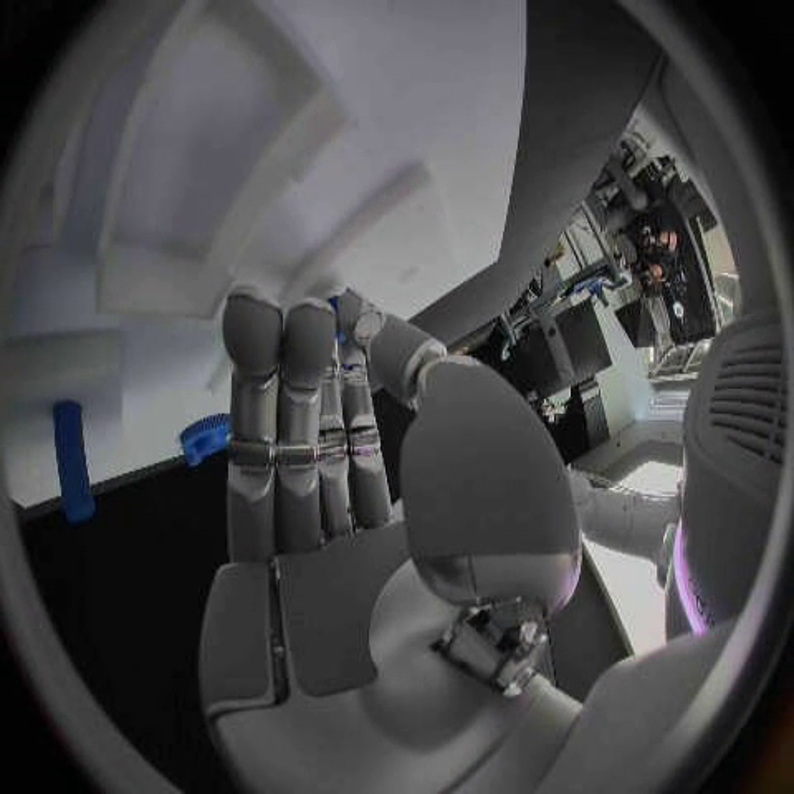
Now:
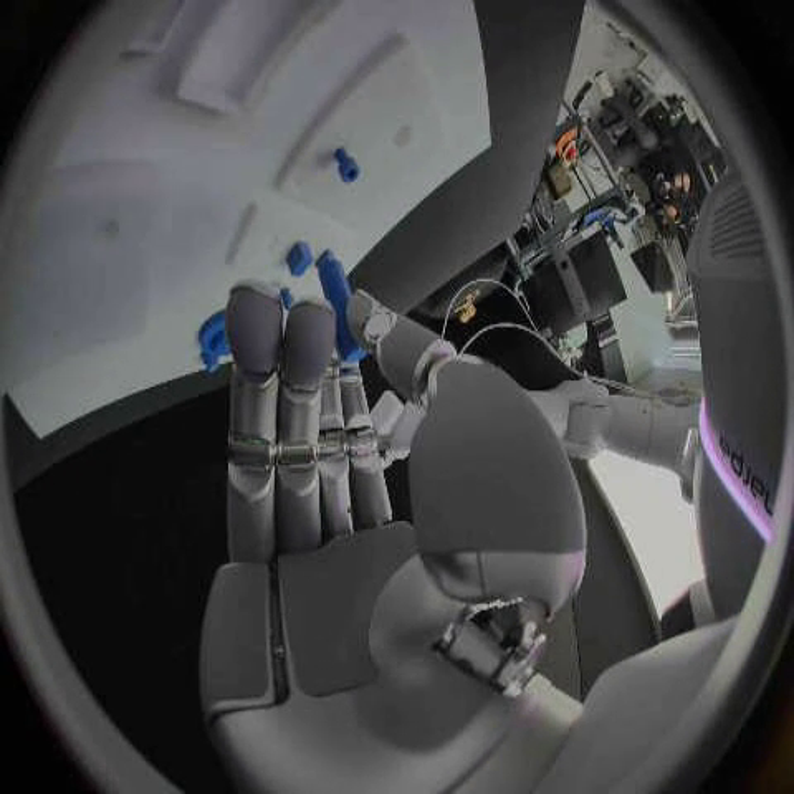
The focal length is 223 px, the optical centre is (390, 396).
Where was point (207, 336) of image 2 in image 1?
[188, 440]
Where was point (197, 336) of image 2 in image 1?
[178, 437]
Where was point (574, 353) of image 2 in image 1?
[558, 409]
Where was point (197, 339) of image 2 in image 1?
[178, 439]
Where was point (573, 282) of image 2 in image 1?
[559, 348]
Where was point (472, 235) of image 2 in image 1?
[465, 321]
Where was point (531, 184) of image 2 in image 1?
[530, 275]
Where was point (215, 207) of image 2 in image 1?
[188, 357]
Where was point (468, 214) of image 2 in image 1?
[465, 309]
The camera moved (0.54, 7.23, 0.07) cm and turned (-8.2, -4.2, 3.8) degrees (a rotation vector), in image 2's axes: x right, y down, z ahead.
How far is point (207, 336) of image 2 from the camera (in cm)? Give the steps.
Match in image 1: (188, 440)
Lens distortion: too large to triangulate
Estimated depth ≈ 17.9 cm
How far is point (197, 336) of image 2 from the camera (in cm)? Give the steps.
Match in image 1: (178, 437)
Lens distortion: too large to triangulate
Estimated depth ≈ 18.0 cm
